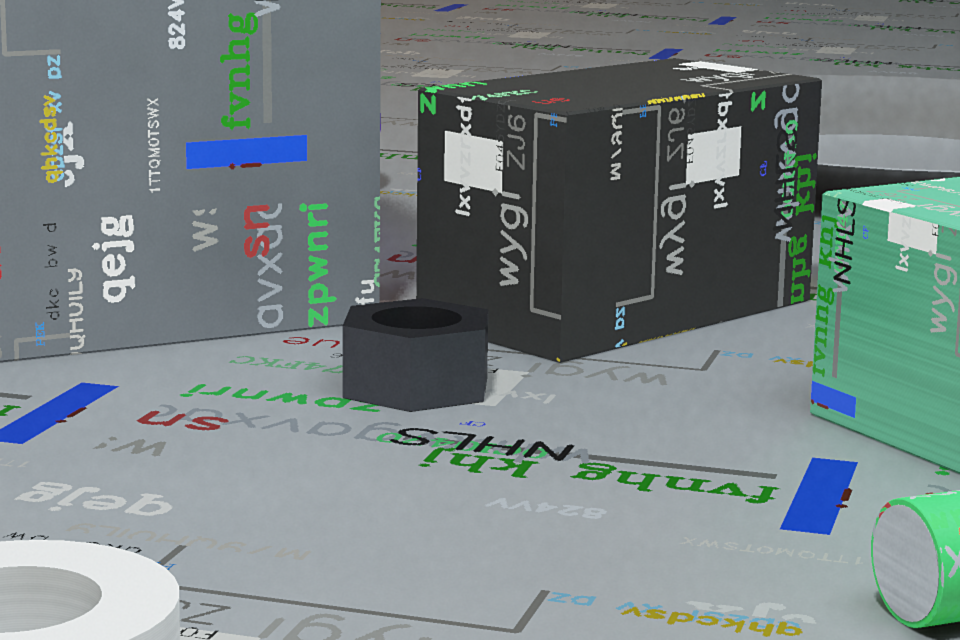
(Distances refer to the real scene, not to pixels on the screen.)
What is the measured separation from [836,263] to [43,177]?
0.728 feet

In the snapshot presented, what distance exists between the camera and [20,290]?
59.7 centimetres

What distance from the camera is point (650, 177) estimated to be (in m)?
0.620

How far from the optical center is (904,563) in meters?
0.421

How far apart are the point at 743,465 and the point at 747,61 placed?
2.578ft

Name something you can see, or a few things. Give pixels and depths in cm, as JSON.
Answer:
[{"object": "box", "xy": [617, 200], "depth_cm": 61.2}]

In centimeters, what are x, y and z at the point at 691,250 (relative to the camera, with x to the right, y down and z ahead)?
(6.4, -2.1, 63.9)

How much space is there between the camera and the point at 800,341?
25.09 inches

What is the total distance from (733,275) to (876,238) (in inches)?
4.96

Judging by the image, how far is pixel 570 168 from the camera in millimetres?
595

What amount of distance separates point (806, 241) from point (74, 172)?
0.774 ft

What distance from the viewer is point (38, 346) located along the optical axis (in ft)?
1.979

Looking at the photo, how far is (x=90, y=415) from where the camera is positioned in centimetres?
55.2

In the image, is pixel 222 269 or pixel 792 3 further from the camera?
pixel 792 3

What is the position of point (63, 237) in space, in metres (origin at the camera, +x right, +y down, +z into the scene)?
(-0.119, -0.023, 0.599)

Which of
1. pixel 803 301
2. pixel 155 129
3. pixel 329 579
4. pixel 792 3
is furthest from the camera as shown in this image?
pixel 792 3

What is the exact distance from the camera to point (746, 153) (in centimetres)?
64.9

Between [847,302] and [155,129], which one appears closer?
[847,302]
